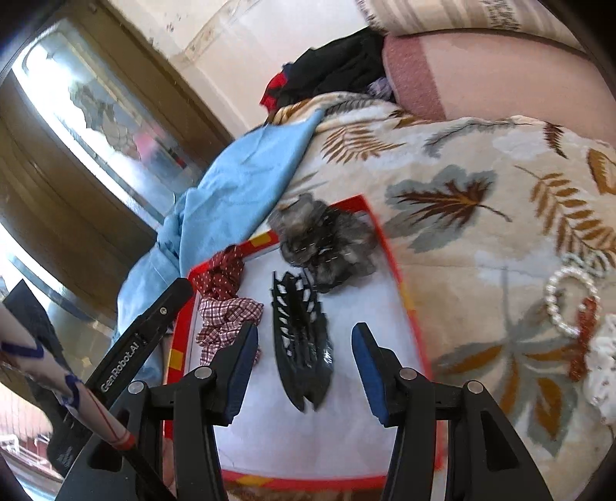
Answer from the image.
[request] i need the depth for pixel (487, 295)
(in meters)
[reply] 0.149 m.
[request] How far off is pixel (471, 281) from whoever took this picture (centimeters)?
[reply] Close to 16.3 cm.
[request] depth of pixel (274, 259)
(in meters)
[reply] Its depth is about 0.285 m.
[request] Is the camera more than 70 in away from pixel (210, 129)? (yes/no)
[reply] No
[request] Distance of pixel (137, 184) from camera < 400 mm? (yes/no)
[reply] No
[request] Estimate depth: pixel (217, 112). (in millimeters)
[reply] Close to 910 mm.
